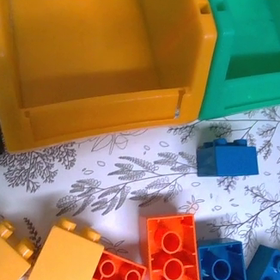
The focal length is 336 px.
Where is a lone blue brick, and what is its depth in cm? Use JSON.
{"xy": [227, 159], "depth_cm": 22.1}
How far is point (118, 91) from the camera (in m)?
0.24
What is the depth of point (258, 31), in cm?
29.3
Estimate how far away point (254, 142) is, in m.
0.27
